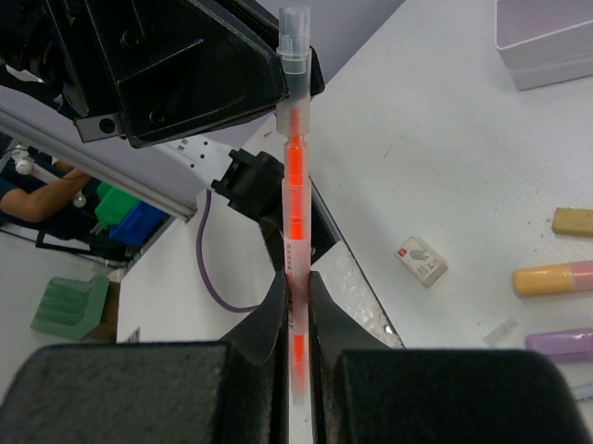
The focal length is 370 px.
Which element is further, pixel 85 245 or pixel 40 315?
pixel 40 315

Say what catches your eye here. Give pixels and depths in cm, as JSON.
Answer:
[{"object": "beige eraser", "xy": [572, 221], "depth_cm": 31.6}, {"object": "pen", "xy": [295, 157], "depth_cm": 11.5}]

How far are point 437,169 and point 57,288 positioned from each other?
2688 millimetres

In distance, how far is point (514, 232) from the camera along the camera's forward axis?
358 millimetres

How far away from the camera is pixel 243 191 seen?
0.48 m

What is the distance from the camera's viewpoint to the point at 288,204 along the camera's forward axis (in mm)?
121

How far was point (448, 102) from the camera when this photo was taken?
48.1 cm

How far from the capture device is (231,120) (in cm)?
12.0

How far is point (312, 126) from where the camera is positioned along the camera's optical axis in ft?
2.21

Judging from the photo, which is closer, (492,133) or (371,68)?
(492,133)

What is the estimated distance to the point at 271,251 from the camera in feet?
1.96

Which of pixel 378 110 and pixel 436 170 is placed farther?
pixel 378 110

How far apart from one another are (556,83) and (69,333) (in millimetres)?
2730

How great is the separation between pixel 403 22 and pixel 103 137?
24.45 inches

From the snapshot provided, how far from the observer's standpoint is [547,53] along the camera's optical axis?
36.0 centimetres

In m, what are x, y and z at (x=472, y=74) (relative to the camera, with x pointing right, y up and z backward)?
(0.221, 0.202, -0.475)

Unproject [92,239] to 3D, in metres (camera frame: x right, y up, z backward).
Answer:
(-0.918, -0.050, -1.568)

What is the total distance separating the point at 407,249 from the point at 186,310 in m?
0.46
